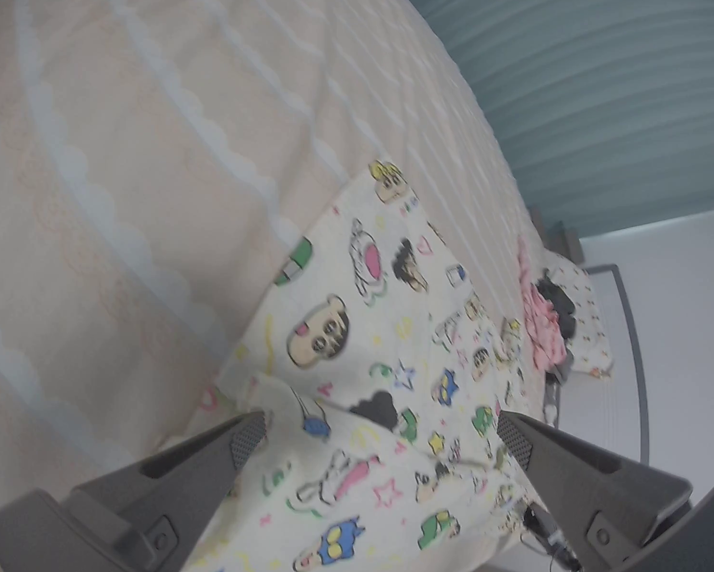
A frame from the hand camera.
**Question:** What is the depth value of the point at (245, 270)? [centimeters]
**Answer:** 13.1 centimeters

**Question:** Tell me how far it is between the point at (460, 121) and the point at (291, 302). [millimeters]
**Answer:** 637 millimeters

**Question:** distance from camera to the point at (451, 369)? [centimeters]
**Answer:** 26.0 centimeters

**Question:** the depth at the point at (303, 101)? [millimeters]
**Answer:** 179 millimeters

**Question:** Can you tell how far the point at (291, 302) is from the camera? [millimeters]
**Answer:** 143 millimeters

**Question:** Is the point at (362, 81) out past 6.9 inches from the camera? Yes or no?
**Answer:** yes

